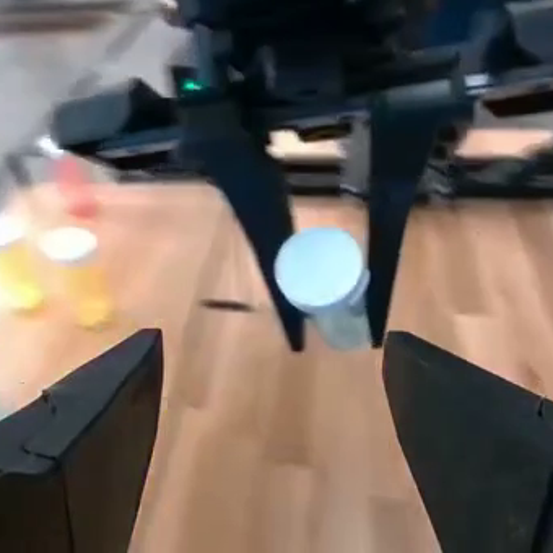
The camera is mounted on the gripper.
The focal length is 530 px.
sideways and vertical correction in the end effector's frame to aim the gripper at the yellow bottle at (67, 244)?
4.3 inches left / 1.5 inches down
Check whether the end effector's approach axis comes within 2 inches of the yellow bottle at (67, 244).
no
